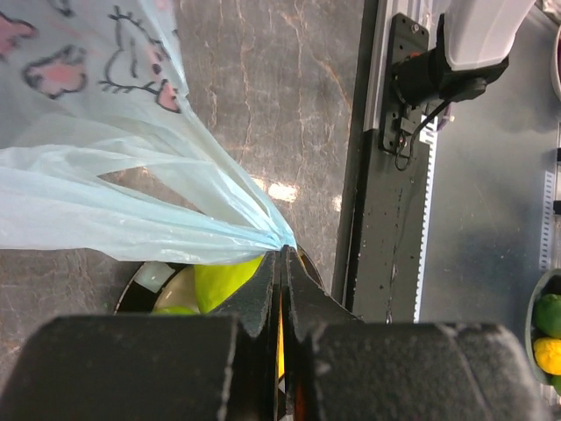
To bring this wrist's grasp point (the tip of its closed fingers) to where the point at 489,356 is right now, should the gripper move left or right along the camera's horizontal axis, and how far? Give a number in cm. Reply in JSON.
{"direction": "right", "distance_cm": 2.0}

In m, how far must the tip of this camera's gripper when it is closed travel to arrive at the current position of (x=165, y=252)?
0.064

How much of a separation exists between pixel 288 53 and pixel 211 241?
0.308m

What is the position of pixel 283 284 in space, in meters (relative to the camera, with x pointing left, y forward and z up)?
(0.001, 0.103, -0.022)

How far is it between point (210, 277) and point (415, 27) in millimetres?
451

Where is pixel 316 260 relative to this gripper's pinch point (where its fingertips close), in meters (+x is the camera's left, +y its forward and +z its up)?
(-0.039, 0.264, -0.039)

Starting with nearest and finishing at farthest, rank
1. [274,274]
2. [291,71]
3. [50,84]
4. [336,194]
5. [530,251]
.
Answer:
[274,274] → [50,84] → [291,71] → [336,194] → [530,251]

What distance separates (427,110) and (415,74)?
7.5 cm

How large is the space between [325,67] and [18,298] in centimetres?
39.3

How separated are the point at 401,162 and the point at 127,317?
48.5 cm

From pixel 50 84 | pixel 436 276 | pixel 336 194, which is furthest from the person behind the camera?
pixel 436 276

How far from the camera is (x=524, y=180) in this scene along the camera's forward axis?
64.6 centimetres

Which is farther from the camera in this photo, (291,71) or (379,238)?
(379,238)

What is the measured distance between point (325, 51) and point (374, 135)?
0.125 metres

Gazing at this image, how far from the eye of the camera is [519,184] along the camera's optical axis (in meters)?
0.637

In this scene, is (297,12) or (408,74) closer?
(297,12)

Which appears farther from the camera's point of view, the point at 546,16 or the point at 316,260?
the point at 546,16

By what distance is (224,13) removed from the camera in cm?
36.1

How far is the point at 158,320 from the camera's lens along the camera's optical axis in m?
0.034

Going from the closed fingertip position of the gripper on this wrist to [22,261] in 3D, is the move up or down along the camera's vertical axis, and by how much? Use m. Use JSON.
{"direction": "down", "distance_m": 0.022}

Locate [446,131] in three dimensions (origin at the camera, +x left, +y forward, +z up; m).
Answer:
(-0.253, 0.537, 0.127)

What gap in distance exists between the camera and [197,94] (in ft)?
1.133

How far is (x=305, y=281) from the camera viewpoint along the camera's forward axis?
10.5 cm

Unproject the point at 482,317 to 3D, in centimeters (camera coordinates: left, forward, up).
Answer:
(-33.2, 57.3, -17.7)

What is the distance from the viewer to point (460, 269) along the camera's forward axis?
546mm

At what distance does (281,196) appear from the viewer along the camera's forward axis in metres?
0.391

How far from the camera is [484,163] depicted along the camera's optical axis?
1.915ft
